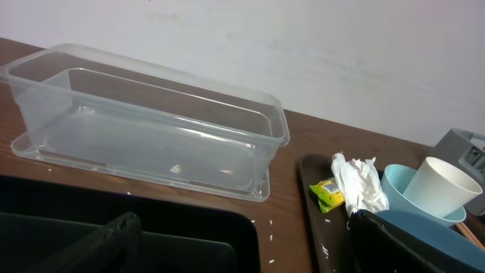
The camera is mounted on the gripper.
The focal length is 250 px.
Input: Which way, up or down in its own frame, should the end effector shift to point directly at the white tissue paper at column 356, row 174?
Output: down
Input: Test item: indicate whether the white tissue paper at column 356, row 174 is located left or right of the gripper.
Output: right
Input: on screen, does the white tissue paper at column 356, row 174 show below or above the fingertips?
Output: above
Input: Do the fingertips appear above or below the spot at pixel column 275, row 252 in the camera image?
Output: above
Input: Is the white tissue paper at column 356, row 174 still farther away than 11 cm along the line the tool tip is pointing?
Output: yes
